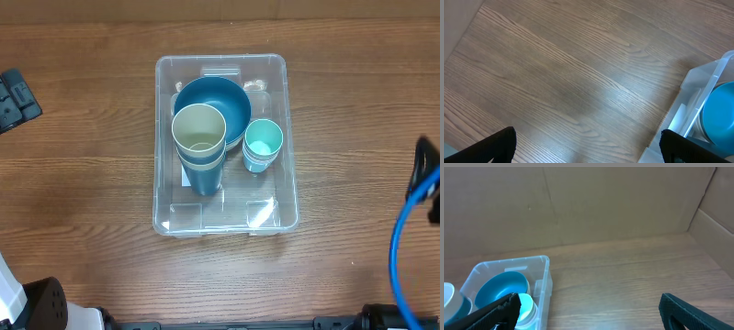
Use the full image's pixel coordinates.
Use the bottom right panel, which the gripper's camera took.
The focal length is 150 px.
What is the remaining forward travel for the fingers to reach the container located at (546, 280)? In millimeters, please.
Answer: Roughly 312 mm ahead of the tips.
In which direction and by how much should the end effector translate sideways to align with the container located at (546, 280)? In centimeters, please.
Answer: Should be 13.3 cm left.
